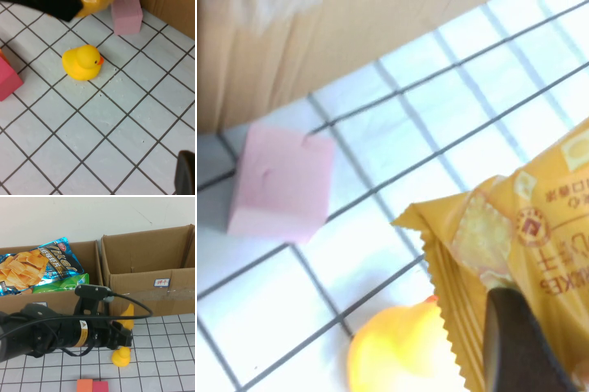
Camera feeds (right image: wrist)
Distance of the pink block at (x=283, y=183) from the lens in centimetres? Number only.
19.4
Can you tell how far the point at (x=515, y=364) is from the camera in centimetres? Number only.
8.1
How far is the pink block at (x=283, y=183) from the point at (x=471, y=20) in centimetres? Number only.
19.1
